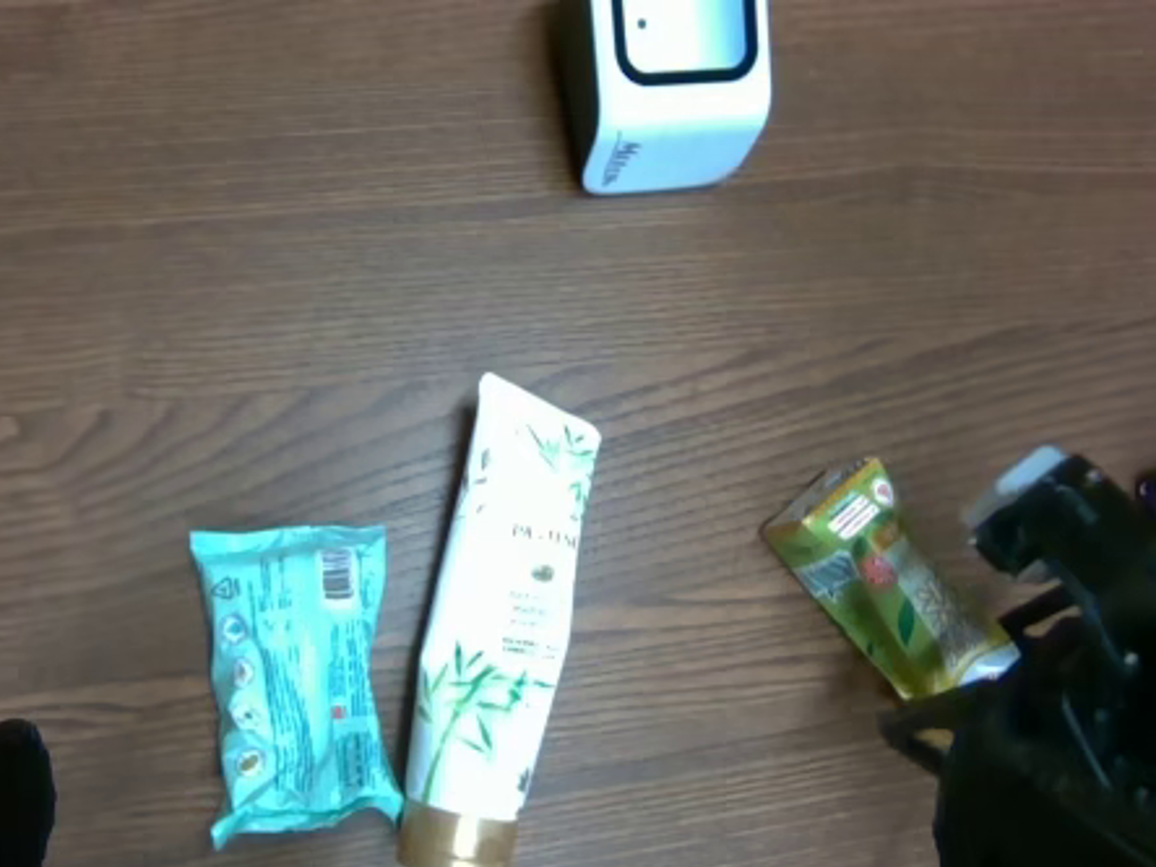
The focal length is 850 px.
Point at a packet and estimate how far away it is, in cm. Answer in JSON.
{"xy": [295, 581], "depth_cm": 36.7}
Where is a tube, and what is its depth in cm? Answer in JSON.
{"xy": [495, 633], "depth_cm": 36.2}
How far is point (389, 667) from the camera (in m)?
0.39
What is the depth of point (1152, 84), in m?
0.53
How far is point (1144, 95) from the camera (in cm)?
53.0
